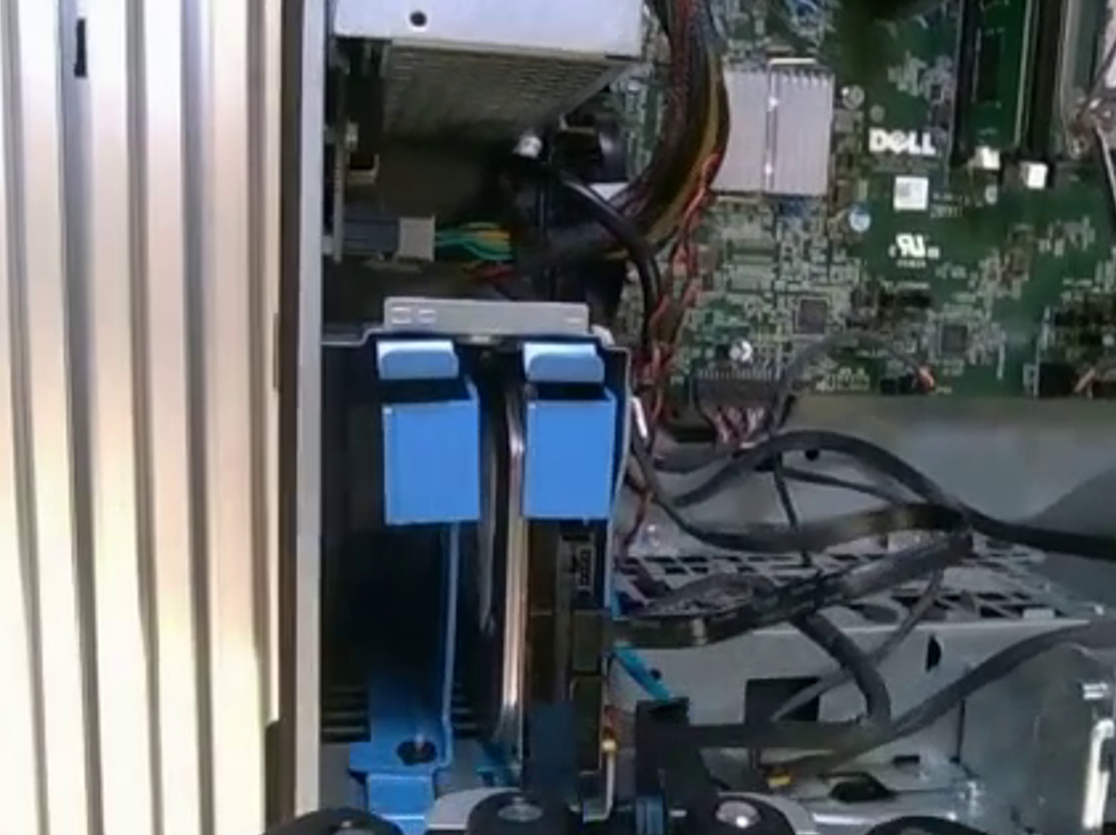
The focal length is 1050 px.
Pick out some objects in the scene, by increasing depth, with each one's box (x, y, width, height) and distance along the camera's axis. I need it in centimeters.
black cable: [549, 172, 114, 175]; 28.4 cm
black cable: [790, 610, 103, 116]; 31.2 cm
silver heat sink: [718, 61, 117, 138]; 35.8 cm
black cable: [626, 573, 151, 45]; 36.0 cm
black cable: [766, 329, 156, 103]; 37.8 cm

